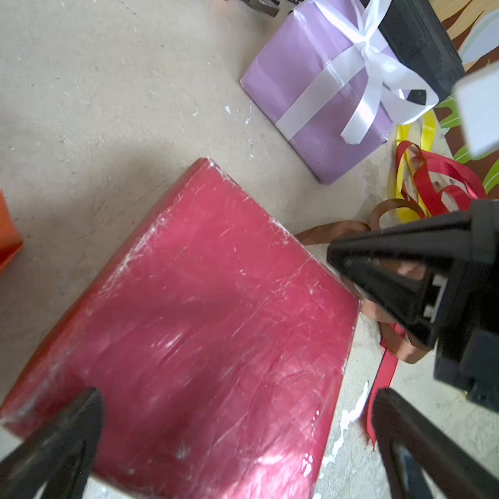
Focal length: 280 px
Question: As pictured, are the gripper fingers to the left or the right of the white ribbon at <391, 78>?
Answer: Left

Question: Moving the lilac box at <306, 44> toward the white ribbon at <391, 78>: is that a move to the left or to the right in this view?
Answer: Right

